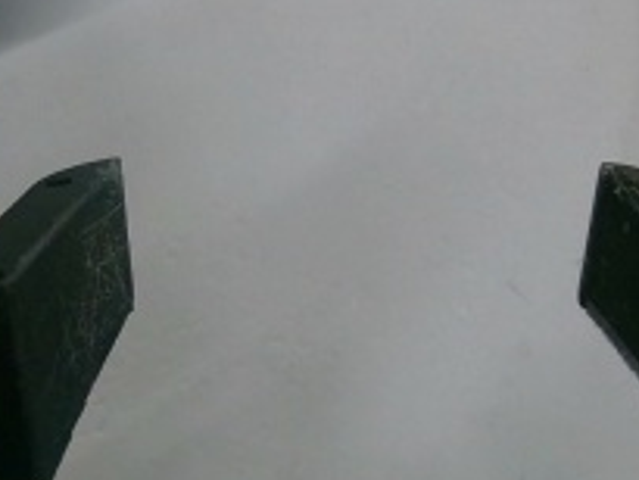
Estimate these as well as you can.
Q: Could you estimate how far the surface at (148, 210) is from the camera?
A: Approx. 17.6 cm
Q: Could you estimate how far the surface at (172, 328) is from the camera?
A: Approx. 16.6 cm
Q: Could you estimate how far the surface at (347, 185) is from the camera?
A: Approx. 18.8 cm
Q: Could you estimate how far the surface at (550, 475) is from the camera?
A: Approx. 16.7 cm
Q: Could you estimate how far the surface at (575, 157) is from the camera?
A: Approx. 20.4 cm
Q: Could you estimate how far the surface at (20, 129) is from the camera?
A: Approx. 17.8 cm
